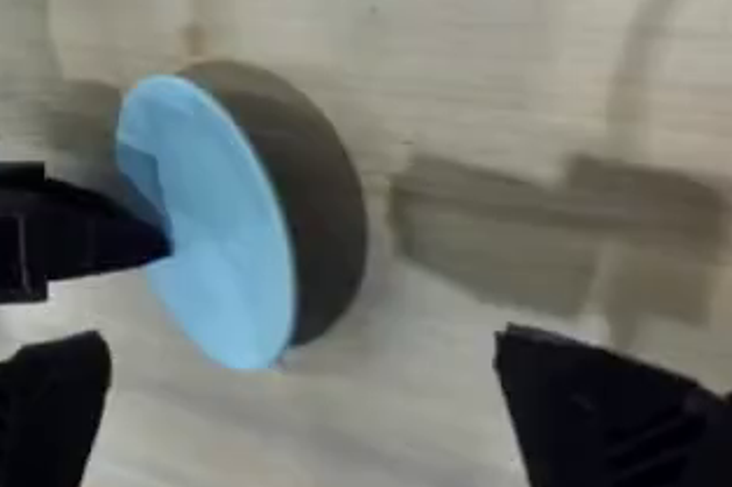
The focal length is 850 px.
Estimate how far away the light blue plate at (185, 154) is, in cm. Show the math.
Actual span ≈ 11.1 cm
Edges: (172, 77), (248, 368)
Span in the image = √((248 - 172)² + (368 - 77)²) = 301 px
Depth = focal length · actual span / span in the image = 850 · 11.1 / 301 = 31.3 cm
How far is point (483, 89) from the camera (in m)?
0.27
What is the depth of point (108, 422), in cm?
42.8
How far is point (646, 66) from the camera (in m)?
0.24
